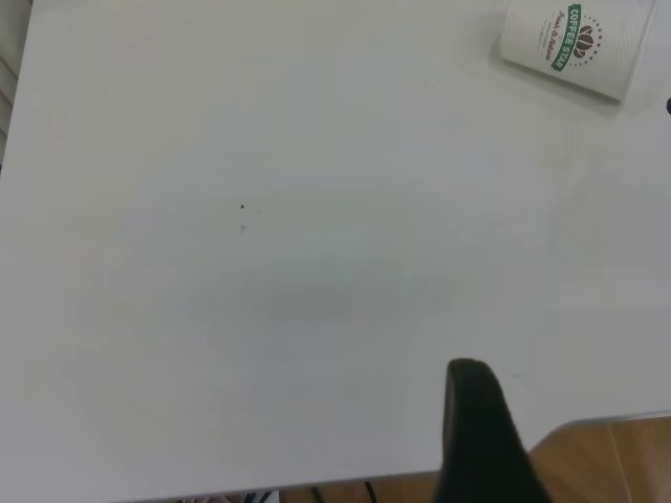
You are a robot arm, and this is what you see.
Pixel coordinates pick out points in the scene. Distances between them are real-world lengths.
Q: Distance, the spot at (89, 369) to the spot at (438, 74)?
A: 40.2 cm
Q: distance camera the spot at (650, 133)
A: 57.2 cm
Q: I'd like the distance from the camera to the spot at (438, 74).
A: 61.1 cm
Q: What is the Euclidean distance between the spot at (374, 454) and the spot at (550, 322)?
A: 16.9 cm
Q: How much distance lies between the spot at (145, 319) and the spot at (650, 133), point to point?
A: 46.0 cm
Q: The spot at (374, 454) vs the spot at (153, 204), which is nearer the lens?
A: The spot at (374, 454)
Q: So how far away from us is the spot at (89, 369) in this picture?
A: 49.5 cm
